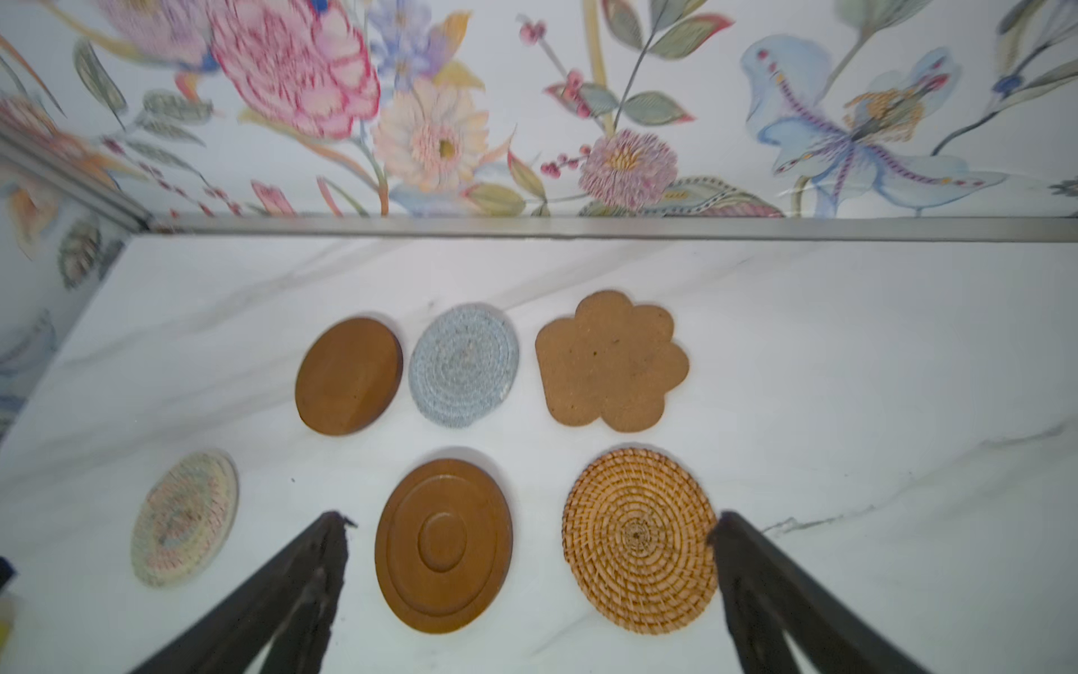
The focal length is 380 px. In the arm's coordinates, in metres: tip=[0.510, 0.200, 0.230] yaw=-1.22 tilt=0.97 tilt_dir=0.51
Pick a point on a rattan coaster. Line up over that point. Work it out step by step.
Rattan coaster: at (638, 518)
Where the gripper would land: (591, 540)
Gap right in the picture ≈ 0.034 m
Gap up in the picture ≈ 0.013 m
Picture right, in the arm's axes = (cos(yaw), sin(yaw)) = (cos(-1.22), sin(-1.22)) = (0.344, -0.939)
Picture up, in the arm's axes = (-sin(yaw), cos(yaw)) = (0.939, 0.344)
Move = gap right × picture right + gap up × picture up = 0.034 × (0.344, -0.939) + 0.013 × (0.939, 0.344) = (0.024, -0.027) m
Target = tip + move = (0.510, 0.200) + (0.024, -0.027) = (0.534, 0.173) m
Length of the move = √(0.024² + (-0.027)²) = 0.036 m
Lined up to begin with (within 0.02 m)? 0.036 ≥ 0.02, so no
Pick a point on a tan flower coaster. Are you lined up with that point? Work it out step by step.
Tan flower coaster: at (612, 363)
Where the gripper would land: (591, 540)
Gap right in the picture ≈ 0.025 m
Gap up in the picture ≈ 0.122 m
Picture right, in the arm's axes = (cos(yaw), sin(yaw)) = (cos(-1.22), sin(-1.22)) = (0.344, -0.939)
Picture up, in the arm's axes = (-sin(yaw), cos(yaw)) = (0.939, 0.344)
Move = gap right × picture right + gap up × picture up = 0.025 × (0.344, -0.939) + 0.122 × (0.939, 0.344) = (0.123, 0.018) m
Target = tip + move = (0.510, 0.200) + (0.123, 0.018) = (0.633, 0.218) m
Length of the move = √(0.123² + 0.018²) = 0.124 m
Lined up (within 0.02 m)? 0.124 ≥ 0.02, so no
